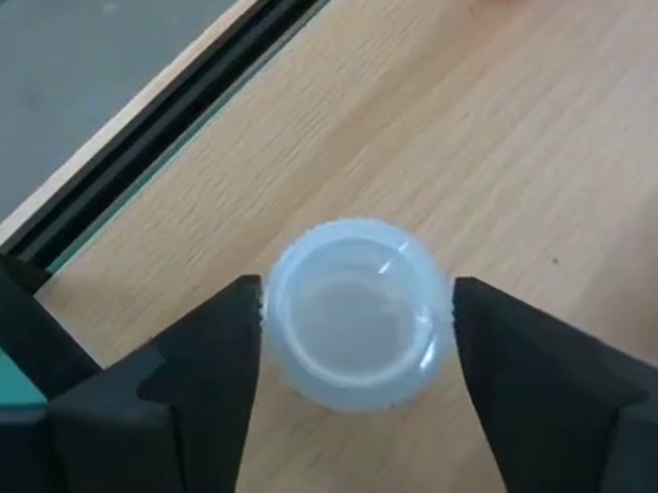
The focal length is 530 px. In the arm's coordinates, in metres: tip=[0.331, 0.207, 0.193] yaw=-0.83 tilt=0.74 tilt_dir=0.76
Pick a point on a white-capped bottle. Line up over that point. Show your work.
White-capped bottle: at (358, 312)
Going straight down, the gripper lands at: (358, 303)
Error right in the image: about 0.000 m
Error up in the image: about -0.003 m
Image right, in the arm's axes = (cos(yaw), sin(yaw)) = (cos(-0.83), sin(-0.83)) = (0.675, -0.738)
Image up, in the arm's axes = (-sin(yaw), cos(yaw)) = (0.738, 0.675)
Move = error right * image right + error up * image up = 0.000 * (0.675, -0.738) + (-0.003) * (0.738, 0.675) = (-0.002, -0.002) m
Target = tip + move = (0.331, 0.207) + (-0.002, -0.002) = (0.329, 0.205) m
Distance to move = sqrt((-0.002)^2 + (-0.002)^2) = 0.003 m
Lined up before the move (within 0.02 m)? 0.003 < 0.02, so yes
